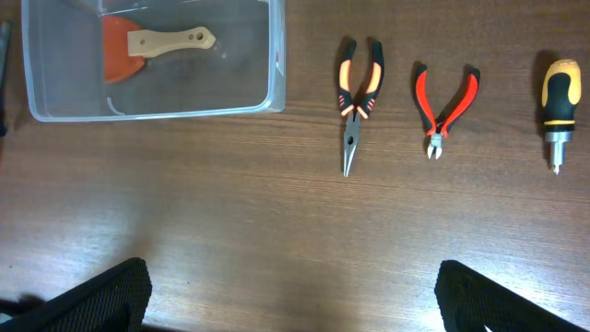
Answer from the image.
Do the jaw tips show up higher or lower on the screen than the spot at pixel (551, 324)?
higher
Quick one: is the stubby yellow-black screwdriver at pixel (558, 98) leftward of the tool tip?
no
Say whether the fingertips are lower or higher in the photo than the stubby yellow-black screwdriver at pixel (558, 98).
lower
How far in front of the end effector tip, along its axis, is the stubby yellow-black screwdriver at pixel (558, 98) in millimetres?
244 mm
